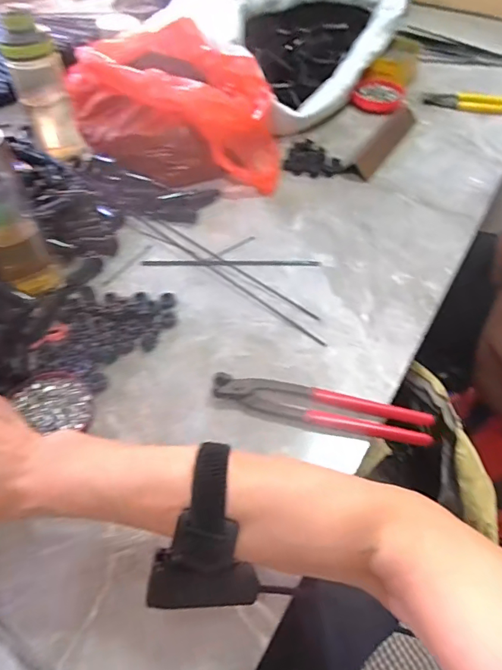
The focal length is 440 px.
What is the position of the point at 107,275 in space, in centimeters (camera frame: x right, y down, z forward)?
(-16.9, -7.1, 52.5)

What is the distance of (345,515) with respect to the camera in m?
0.245

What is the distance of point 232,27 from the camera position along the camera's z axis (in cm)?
68.7

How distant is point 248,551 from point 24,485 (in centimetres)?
13.8

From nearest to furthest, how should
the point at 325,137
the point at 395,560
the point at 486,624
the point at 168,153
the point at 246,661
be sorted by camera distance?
the point at 486,624, the point at 395,560, the point at 246,661, the point at 168,153, the point at 325,137

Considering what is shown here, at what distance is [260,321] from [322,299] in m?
0.080

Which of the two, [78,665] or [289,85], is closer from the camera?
[78,665]

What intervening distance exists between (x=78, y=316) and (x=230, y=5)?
0.566m

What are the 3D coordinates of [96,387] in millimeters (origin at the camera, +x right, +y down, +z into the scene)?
(-149, 50, 430)

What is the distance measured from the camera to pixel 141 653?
30.6cm

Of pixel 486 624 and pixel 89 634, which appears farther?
pixel 89 634

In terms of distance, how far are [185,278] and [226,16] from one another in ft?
1.523

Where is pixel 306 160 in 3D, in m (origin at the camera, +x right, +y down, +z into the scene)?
(0.084, -0.262, 0.671)

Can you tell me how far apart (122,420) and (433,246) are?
1.412 ft

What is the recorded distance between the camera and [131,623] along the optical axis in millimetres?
316

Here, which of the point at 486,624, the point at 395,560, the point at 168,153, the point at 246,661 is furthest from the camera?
the point at 168,153

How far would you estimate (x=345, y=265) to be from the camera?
1.779 feet

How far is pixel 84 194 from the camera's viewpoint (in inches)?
22.88

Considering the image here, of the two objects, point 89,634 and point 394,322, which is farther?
point 394,322

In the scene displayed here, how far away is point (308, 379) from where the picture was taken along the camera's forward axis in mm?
439

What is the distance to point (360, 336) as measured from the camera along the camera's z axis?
47.4cm

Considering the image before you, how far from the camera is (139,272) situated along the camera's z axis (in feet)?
1.740

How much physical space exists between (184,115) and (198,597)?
1.762 ft
